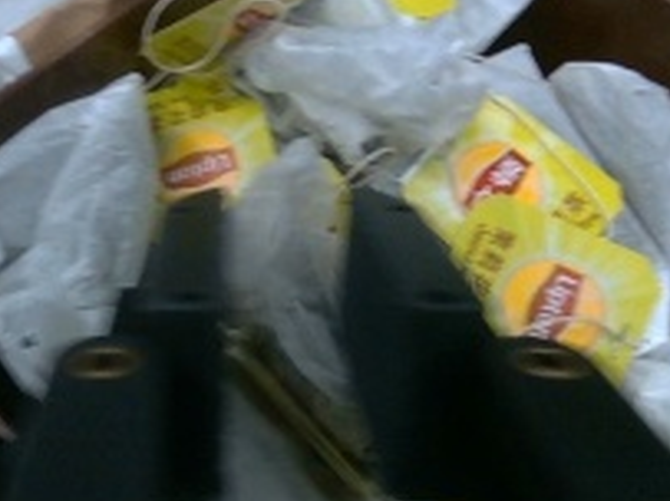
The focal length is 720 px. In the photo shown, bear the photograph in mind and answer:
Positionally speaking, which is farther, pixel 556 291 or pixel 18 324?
pixel 556 291

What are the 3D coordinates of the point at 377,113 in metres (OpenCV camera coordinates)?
(0.006, -0.020, 0.109)

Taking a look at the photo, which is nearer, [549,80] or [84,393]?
[84,393]

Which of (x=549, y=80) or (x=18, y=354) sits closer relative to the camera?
(x=18, y=354)

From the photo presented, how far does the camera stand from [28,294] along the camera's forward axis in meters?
0.099

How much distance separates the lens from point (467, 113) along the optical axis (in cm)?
11.4

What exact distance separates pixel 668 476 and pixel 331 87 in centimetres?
6.8

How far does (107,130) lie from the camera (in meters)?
0.107

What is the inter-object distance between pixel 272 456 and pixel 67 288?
0.042m

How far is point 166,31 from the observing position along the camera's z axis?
11.7cm

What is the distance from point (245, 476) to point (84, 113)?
2.37 inches

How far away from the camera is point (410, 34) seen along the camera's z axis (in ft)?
0.347

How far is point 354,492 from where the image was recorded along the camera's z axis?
85 millimetres

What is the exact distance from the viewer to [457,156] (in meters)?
0.131

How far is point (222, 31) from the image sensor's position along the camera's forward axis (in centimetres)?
11.9

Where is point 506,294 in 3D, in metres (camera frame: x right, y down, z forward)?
(0.028, 0.007, 0.127)

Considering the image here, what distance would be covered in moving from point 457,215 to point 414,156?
0.013 metres
